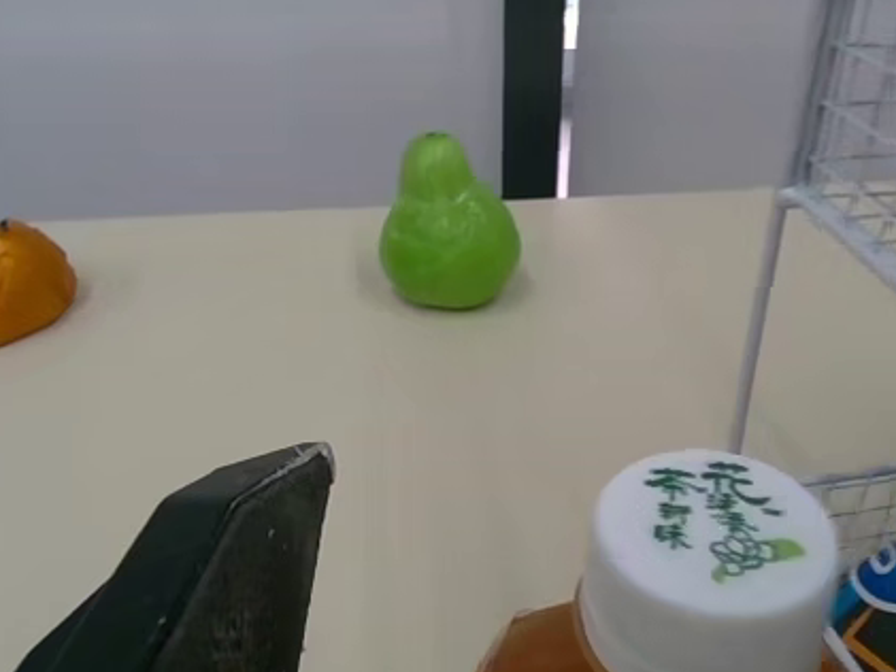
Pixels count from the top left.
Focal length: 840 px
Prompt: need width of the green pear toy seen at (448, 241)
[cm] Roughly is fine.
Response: 7 centimetres

